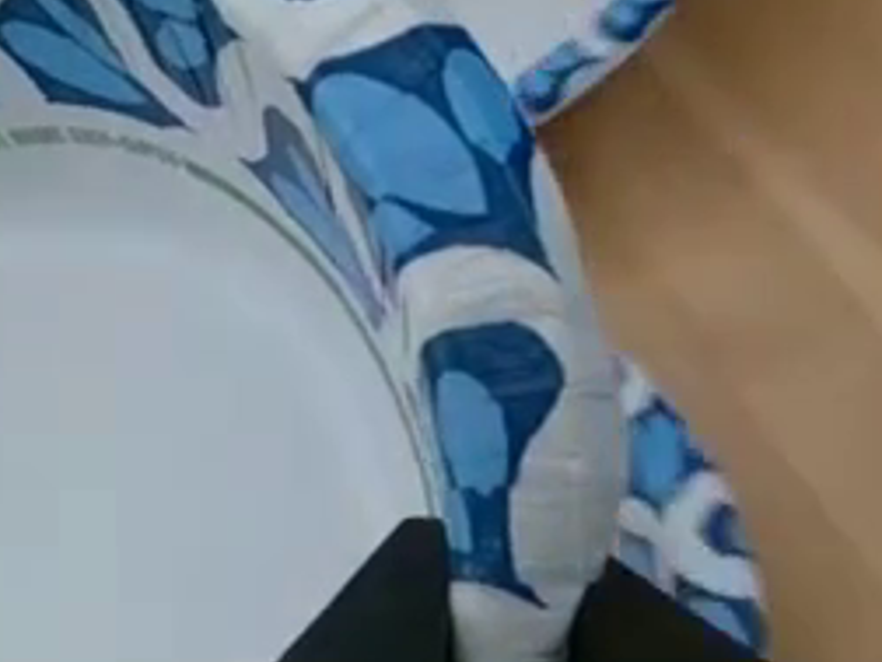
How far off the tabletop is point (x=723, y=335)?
0.0 inches
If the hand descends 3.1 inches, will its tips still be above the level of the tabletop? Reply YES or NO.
YES
